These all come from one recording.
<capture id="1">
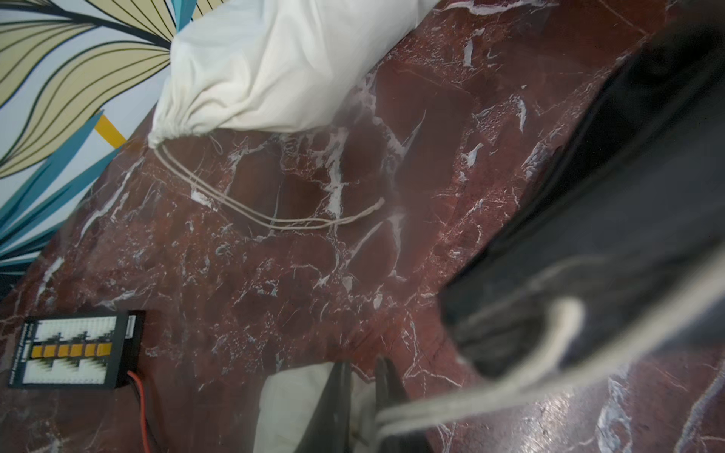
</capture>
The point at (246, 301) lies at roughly 25.5 cm from the camera.
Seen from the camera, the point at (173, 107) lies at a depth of 16.8 cm.
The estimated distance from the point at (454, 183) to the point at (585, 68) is 16.5 cm.
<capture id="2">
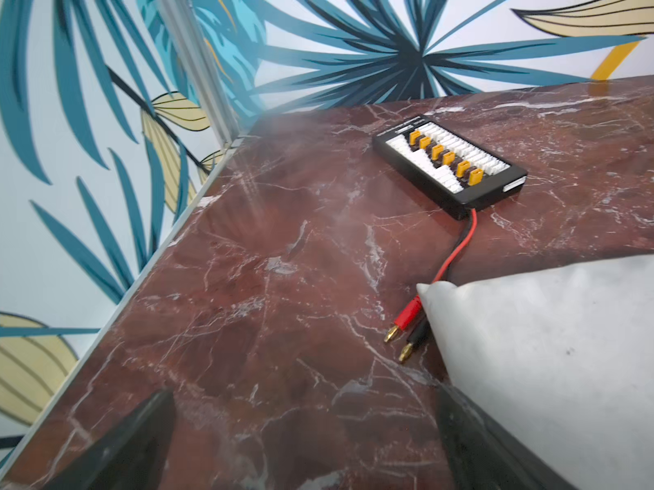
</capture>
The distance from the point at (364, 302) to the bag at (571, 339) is 11.4 cm.
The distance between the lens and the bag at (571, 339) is 13.3 cm.
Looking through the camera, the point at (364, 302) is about 21.4 cm away.
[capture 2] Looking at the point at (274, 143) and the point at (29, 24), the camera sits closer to the point at (29, 24).
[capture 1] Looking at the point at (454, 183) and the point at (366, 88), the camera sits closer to the point at (454, 183).
